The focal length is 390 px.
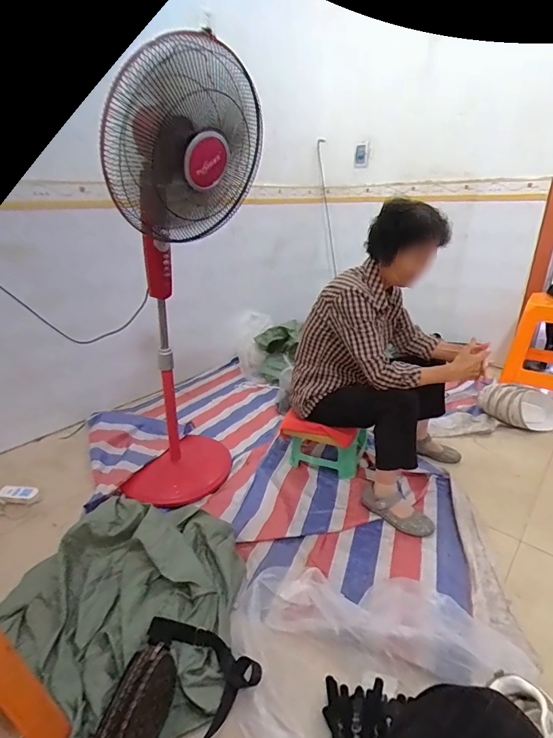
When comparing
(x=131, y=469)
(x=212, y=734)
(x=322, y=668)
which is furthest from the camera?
(x=131, y=469)

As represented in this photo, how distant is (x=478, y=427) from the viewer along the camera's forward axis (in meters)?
1.742

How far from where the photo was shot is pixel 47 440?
6.468ft

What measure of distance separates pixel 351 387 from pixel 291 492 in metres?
0.433

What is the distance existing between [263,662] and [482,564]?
0.652m

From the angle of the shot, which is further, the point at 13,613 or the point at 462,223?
the point at 462,223

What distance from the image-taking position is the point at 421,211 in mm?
1054

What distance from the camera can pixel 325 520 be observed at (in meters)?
1.265

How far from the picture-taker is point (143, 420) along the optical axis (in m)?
1.934

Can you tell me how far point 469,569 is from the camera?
3.554ft

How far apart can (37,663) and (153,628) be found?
9.92 inches

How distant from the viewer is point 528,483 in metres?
1.410

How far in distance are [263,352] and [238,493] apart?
124.6 cm

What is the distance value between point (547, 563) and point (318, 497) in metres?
0.676

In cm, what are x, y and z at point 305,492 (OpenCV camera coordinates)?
(10.1, 43.0, 137.5)

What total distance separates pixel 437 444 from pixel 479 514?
0.319 metres

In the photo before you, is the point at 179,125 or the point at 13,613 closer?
the point at 179,125

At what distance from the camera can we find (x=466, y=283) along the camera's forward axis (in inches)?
95.18

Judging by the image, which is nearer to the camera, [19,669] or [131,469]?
[19,669]

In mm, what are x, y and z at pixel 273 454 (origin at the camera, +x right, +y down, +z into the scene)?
(-12, 337, 1560)

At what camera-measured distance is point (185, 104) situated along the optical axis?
0.872 meters

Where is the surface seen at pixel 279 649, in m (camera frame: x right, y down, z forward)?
(0.007, 0.633, 0.891)

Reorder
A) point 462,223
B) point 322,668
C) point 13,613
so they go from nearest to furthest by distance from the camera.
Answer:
1. point 322,668
2. point 13,613
3. point 462,223
